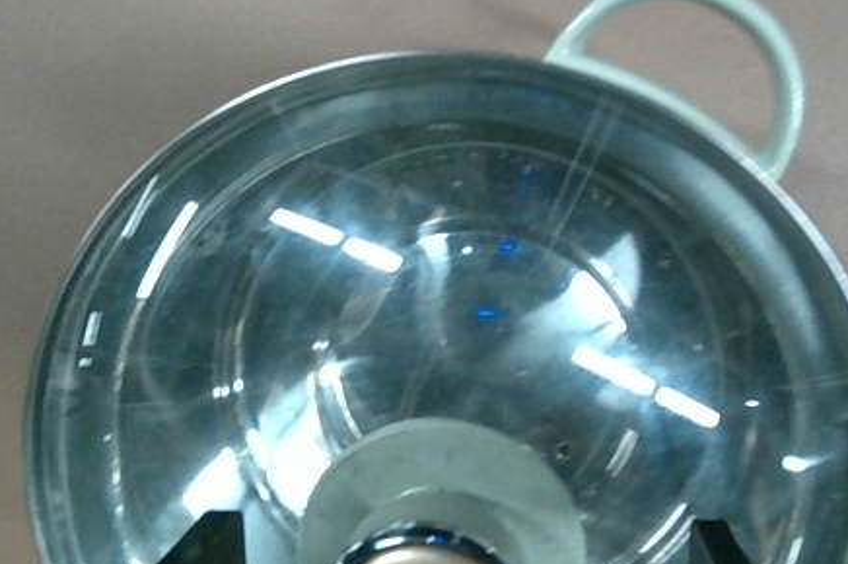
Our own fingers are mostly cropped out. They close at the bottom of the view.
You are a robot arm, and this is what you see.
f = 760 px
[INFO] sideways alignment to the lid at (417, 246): left 2.8 cm
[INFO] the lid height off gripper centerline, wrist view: up 6.1 cm
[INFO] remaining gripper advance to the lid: 13.1 cm
